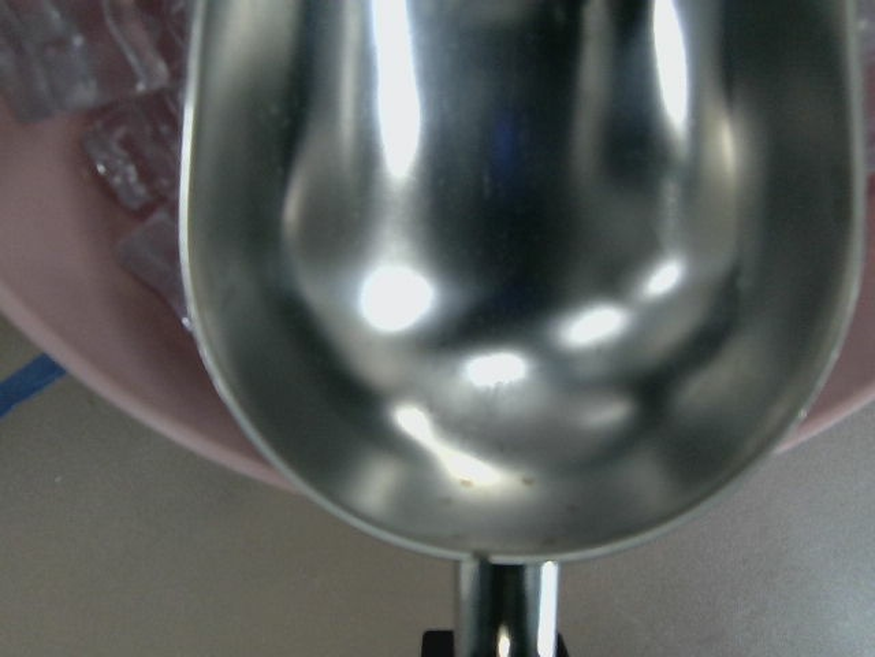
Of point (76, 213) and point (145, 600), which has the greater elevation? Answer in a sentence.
The one that's higher is point (76, 213).
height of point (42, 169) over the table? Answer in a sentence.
Relative to the table, the height of point (42, 169) is 0.072 metres.
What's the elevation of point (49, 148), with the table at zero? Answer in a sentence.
Relative to the table, the height of point (49, 148) is 0.069 metres.
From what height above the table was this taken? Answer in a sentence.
The lens's height over the table is 0.194 metres.
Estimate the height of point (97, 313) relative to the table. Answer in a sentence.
Measured up from the table, point (97, 313) is at 0.083 metres.
